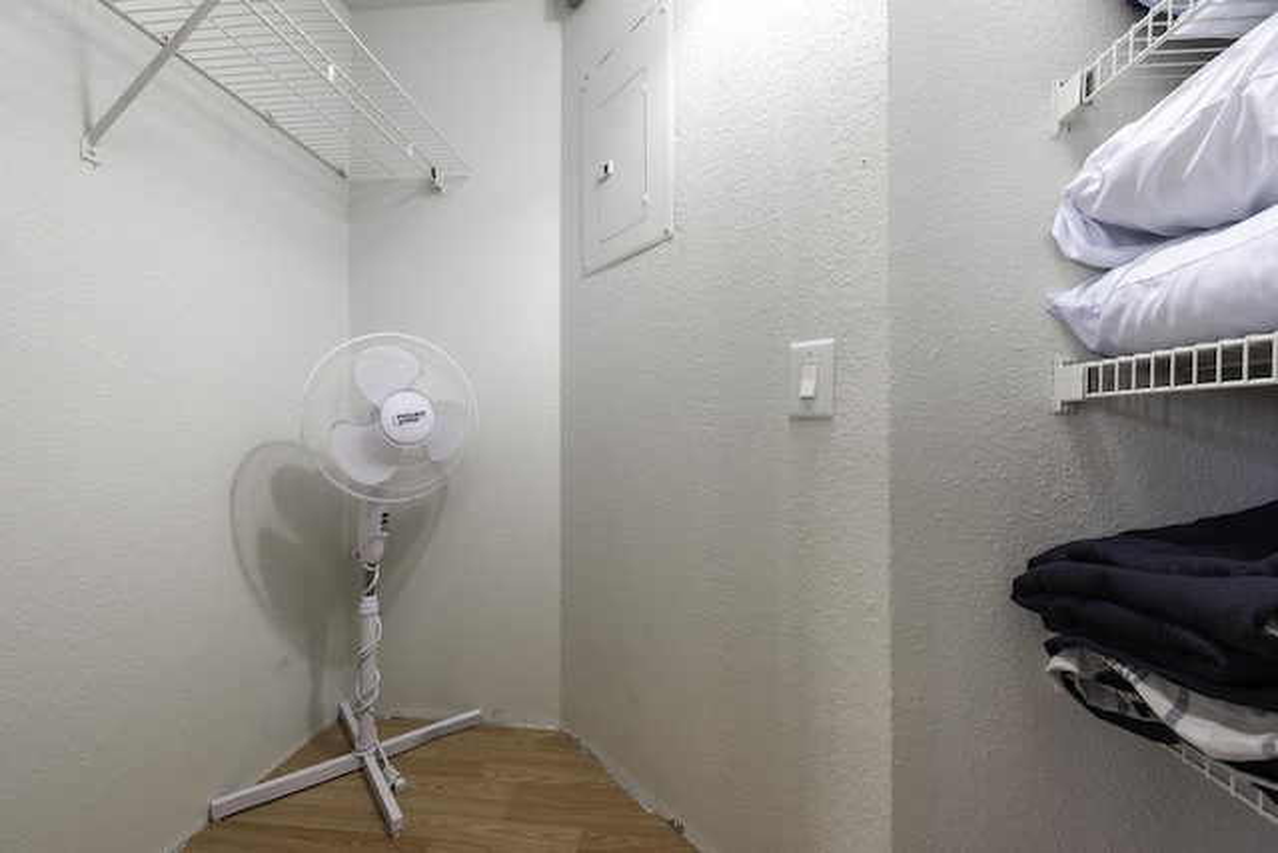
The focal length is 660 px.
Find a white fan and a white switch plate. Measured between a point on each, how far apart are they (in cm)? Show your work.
White fan: pixel (382, 464), depth ≈ 145.9 cm
White switch plate: pixel (823, 378), depth ≈ 106.9 cm
Gap in the image plane ≈ 88.8 cm
Depth gap = 145.9 − 106.9 = 39.0 cm
Straight-line distance = √(gap in the image plane² + depth gap²) = √(88.8² + 39.0²) = 97.0 cm
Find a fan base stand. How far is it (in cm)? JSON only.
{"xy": [346, 768], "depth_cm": 156.1}
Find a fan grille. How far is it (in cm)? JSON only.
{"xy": [356, 408], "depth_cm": 147.9}
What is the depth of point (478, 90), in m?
1.807
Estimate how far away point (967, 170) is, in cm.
98.8
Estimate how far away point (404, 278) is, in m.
1.835
